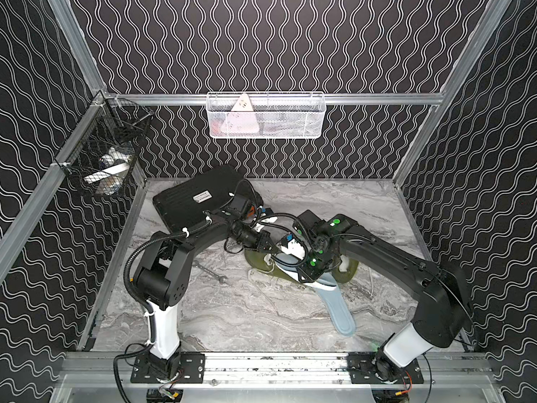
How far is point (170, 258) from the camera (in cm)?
56.4
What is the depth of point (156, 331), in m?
0.587
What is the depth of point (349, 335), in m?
0.815
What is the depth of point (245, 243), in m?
0.817
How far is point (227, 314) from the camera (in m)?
0.861
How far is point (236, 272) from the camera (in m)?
0.949
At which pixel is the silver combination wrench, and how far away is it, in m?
(222, 278), 0.931 m
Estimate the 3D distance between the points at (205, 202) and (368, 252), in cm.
66.7
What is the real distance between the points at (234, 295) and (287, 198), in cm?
48.2
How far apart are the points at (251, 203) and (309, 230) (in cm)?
22.6
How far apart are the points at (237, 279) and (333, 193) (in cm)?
57.5
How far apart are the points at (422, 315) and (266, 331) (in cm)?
48.7
